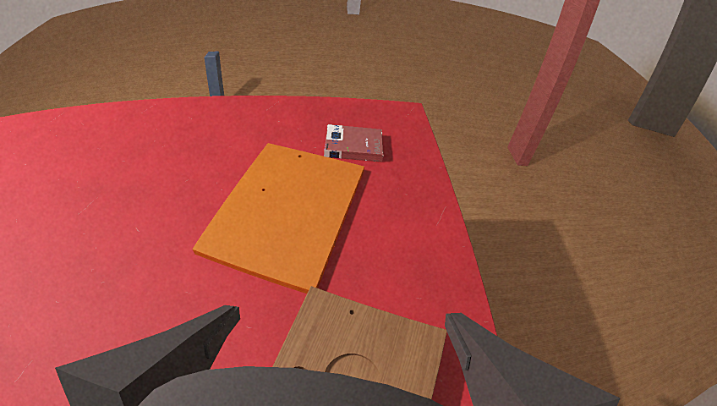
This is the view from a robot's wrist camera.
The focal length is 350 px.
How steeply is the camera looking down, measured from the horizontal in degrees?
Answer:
47°
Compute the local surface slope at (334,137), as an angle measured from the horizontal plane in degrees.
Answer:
0°
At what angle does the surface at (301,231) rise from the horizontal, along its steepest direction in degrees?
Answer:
0°
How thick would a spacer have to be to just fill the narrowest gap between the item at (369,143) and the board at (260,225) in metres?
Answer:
0.009m
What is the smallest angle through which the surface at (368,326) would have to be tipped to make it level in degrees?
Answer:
0°
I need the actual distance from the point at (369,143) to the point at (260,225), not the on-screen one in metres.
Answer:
0.197m
